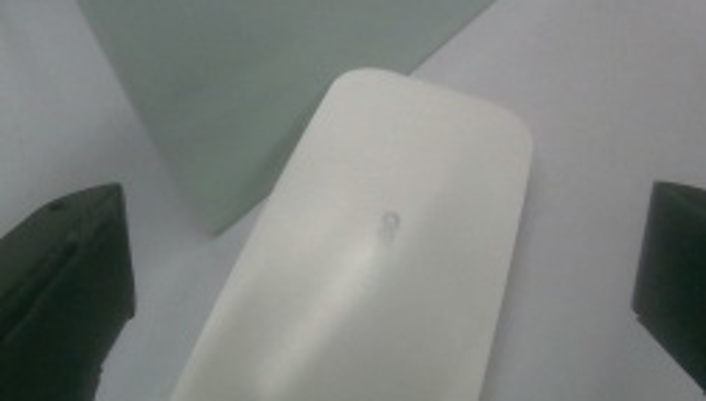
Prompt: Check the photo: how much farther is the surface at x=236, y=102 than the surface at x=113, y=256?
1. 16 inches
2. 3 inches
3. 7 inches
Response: 2

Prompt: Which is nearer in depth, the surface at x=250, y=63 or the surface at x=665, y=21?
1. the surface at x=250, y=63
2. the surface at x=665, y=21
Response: 1

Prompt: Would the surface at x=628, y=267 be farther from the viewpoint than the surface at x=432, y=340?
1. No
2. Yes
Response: 2

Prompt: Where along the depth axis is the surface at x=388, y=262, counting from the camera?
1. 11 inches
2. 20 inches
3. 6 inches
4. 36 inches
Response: 3

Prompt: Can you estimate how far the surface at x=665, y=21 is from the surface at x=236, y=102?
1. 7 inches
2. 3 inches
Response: 1

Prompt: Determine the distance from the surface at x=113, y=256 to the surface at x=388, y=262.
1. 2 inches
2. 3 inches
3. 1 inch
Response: 2

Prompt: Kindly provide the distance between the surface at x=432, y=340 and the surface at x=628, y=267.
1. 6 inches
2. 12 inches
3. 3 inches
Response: 3

